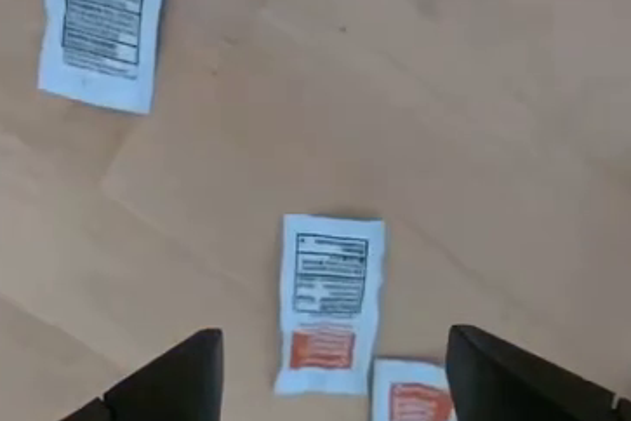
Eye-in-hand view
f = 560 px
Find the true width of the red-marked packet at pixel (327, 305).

31 mm.

